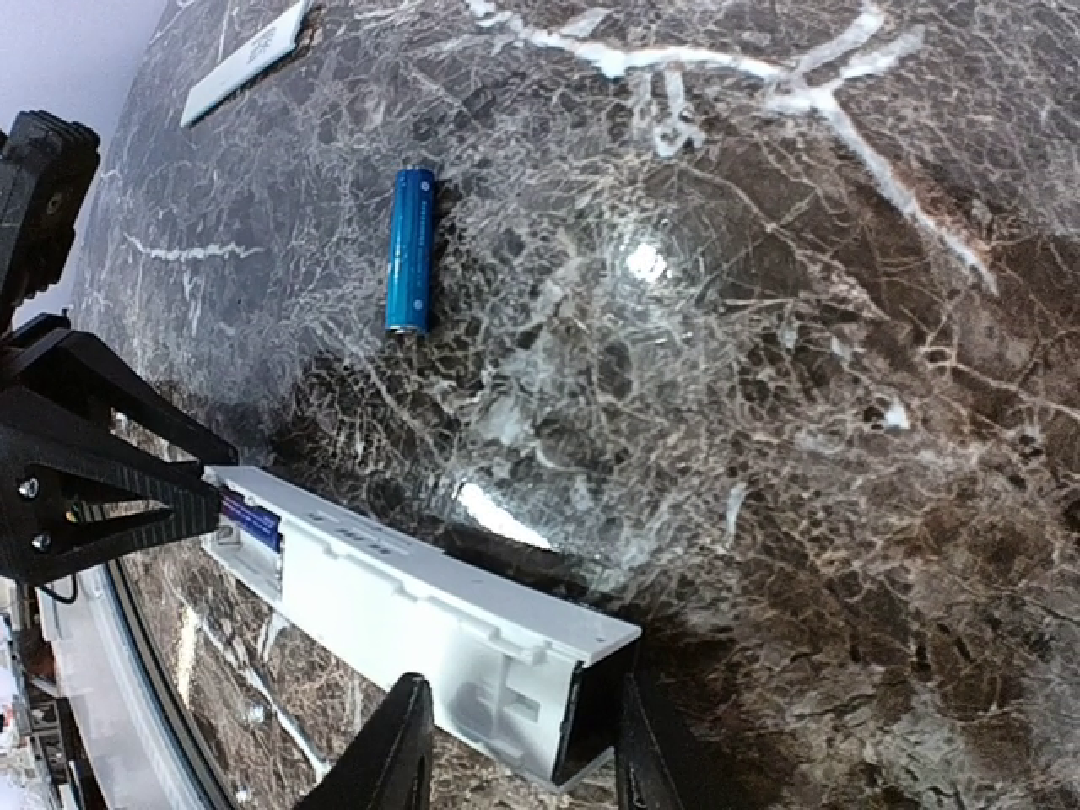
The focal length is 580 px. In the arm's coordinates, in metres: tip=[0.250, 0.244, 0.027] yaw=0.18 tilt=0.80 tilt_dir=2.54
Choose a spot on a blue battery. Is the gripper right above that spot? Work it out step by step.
Blue battery: pixel (414, 186)
Spot straight below the gripper: (526, 699)
Offset right in the picture ≈ -0.041 m
Offset up in the picture ≈ 0.110 m
Picture right, in the arm's axes = (cos(yaw), sin(yaw)) = (cos(0.18), sin(0.18)) = (0.984, 0.179)
Picture up, in the arm's axes = (-sin(yaw), cos(yaw)) = (-0.179, 0.984)
Move = offset right × picture right + offset up × picture up = -0.041 × (0.984, 0.179) + 0.110 × (-0.179, 0.984) = (-0.060, 0.101) m
New position = tip + move = (0.250, 0.244) + (-0.060, 0.101) = (0.190, 0.345) m
Length of the move = √((-0.060)² + 0.101²) = 0.117 m
Lined up (within 0.02 m)? 0.117 ≥ 0.02, so no
